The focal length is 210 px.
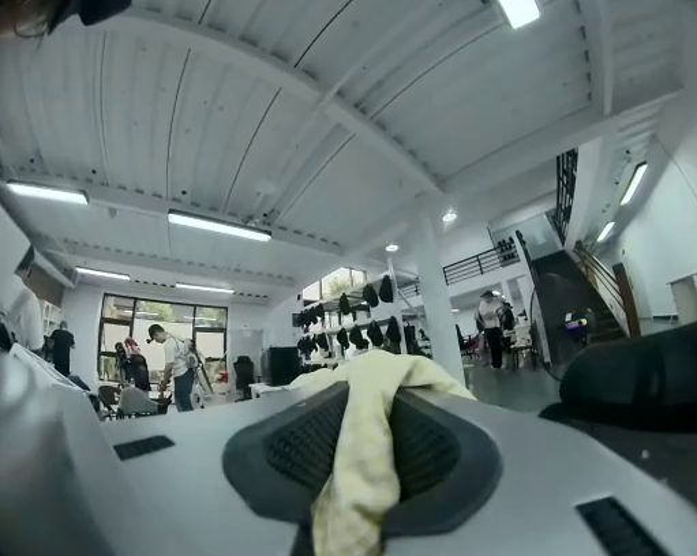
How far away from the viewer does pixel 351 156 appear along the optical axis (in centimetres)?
179.5

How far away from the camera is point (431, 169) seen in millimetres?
1968

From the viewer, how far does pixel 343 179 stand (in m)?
2.079

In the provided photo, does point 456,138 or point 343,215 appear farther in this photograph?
point 343,215

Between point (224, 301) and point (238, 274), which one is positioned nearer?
point (238, 274)

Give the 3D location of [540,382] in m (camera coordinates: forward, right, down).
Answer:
(1.737, 2.354, 1.302)

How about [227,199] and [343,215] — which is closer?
[227,199]

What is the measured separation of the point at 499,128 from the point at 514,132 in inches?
7.94

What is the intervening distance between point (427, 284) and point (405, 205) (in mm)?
1093

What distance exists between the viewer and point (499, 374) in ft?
9.002

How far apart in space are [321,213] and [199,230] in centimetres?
177.9

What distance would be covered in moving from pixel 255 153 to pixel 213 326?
4928 mm

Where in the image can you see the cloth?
[358,466]

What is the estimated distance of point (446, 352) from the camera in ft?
6.016

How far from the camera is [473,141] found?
1566mm

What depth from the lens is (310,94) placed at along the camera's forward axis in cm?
106.7

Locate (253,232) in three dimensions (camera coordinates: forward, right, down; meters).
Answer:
(2.239, -1.093, -0.521)

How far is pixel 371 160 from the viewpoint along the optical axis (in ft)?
6.071
